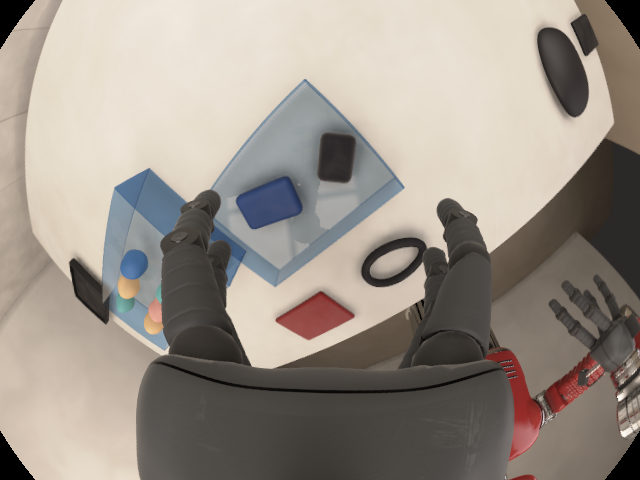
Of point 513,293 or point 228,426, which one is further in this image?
point 513,293

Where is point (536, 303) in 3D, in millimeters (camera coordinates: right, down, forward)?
(1892, 555, 1252)

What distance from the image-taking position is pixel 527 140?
0.241m

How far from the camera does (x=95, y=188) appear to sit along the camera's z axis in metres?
0.316

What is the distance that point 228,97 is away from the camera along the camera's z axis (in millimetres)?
247

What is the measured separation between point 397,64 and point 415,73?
27 mm

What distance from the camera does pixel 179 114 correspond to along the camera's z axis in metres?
0.255

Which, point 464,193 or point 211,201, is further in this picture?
point 464,193

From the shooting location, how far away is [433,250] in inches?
5.39

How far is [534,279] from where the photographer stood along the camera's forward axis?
1381 millimetres

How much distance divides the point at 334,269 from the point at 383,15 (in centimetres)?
41.4

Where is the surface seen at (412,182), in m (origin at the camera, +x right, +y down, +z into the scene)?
(0.138, -0.086, 0.307)

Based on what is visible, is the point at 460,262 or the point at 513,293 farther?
the point at 513,293

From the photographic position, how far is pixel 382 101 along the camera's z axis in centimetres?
24.7

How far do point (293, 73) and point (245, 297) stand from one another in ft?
1.401

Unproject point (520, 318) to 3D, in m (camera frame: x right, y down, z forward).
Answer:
(1.746, 0.684, 1.315)

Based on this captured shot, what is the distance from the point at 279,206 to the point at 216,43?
0.858ft

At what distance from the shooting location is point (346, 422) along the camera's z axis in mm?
24

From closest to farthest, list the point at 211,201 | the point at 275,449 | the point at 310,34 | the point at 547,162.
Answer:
the point at 275,449 < the point at 211,201 < the point at 310,34 < the point at 547,162

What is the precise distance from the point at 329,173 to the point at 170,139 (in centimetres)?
26.0

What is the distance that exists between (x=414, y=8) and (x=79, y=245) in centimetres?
97.7

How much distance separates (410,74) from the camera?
22.2 cm

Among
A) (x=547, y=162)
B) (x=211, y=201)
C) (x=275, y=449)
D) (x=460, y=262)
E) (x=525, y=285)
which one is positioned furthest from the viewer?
(x=525, y=285)
